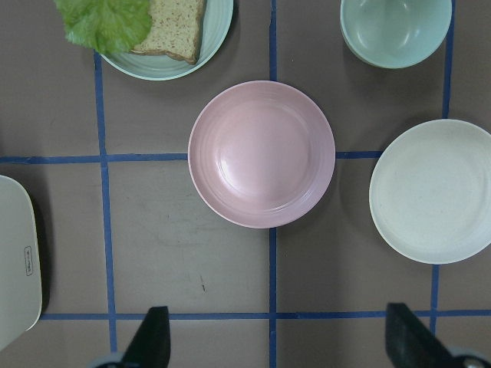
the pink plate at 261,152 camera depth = 509 millimetres
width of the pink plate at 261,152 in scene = 205 millimetres
